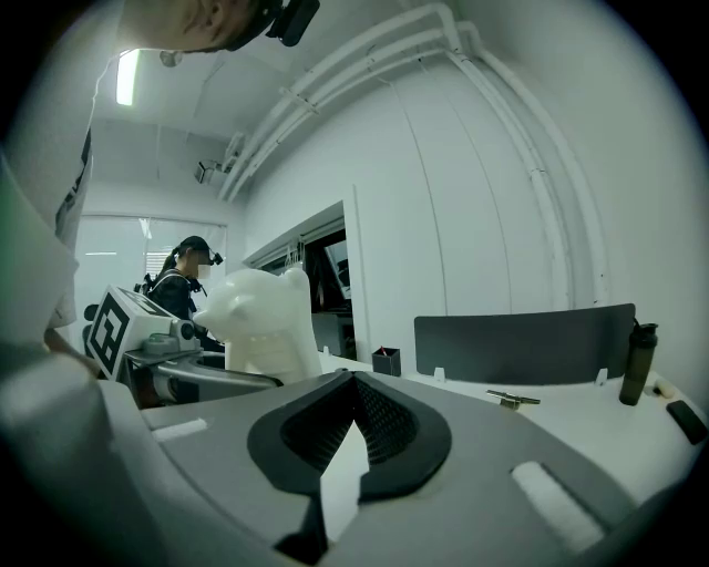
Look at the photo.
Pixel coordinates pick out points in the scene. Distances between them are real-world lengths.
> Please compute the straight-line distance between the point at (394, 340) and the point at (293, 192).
It's about 1.624 meters.
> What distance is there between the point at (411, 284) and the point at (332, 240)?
~0.994 meters
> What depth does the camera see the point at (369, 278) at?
Around 1.001 meters.
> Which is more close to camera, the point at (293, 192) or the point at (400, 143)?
Going with the point at (400, 143).
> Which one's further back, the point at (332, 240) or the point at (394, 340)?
The point at (332, 240), it's more distant.
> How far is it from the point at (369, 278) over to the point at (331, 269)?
I get 0.845 meters.
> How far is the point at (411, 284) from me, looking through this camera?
It's about 0.852 meters away.
